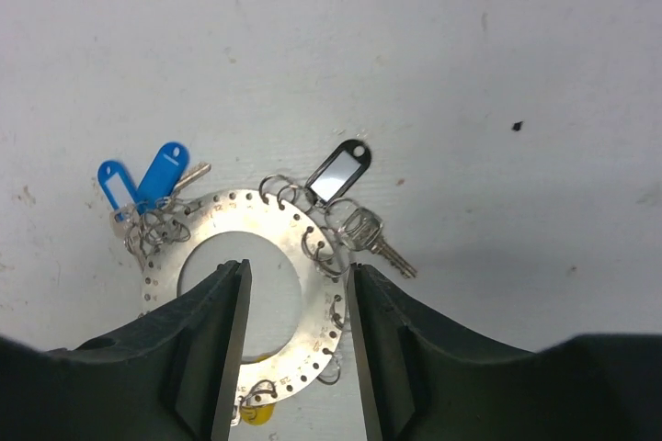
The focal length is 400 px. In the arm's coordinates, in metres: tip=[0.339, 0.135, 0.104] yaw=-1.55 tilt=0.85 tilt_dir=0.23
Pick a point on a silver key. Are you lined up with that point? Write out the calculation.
Silver key: at (360, 230)
Spot straight below the gripper: (335, 242)
Offset right in the picture ≈ 0.016 m
Offset up in the picture ≈ 0.009 m
Picture right, in the arm's axes = (cos(yaw), sin(yaw)) = (cos(-1.55), sin(-1.55)) = (0.021, -1.000)
Picture up, in the arm's axes = (-sin(yaw), cos(yaw)) = (1.000, 0.021)
Move = offset right · picture right + offset up · picture up = 0.016 · (0.021, -1.000) + 0.009 · (1.000, 0.021) = (0.009, -0.016) m
New position = tip + move = (0.339, 0.135) + (0.009, -0.016) = (0.348, 0.119) m
Distance to move = √(0.009² + (-0.016)²) = 0.018 m
Lined up (within 0.02 m)? 0.018 < 0.02, so yes
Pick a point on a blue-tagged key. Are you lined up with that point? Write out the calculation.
Blue-tagged key: at (171, 161)
Spot straight below the gripper: (335, 242)
Offset right in the picture ≈ -0.109 m
Offset up in the picture ≈ 0.051 m
Picture right, in the arm's axes = (cos(yaw), sin(yaw)) = (cos(-1.55), sin(-1.55)) = (0.021, -1.000)
Picture up, in the arm's axes = (-sin(yaw), cos(yaw)) = (1.000, 0.021)
Move = offset right · picture right + offset up · picture up = -0.109 · (0.021, -1.000) + 0.051 · (1.000, 0.021) = (0.049, 0.110) m
New position = tip + move = (0.339, 0.135) + (0.049, 0.110) = (0.388, 0.245) m
Distance to move = √(0.049² + 0.110²) = 0.120 m
Lined up (within 0.02 m)? 0.120 ≥ 0.02, so no
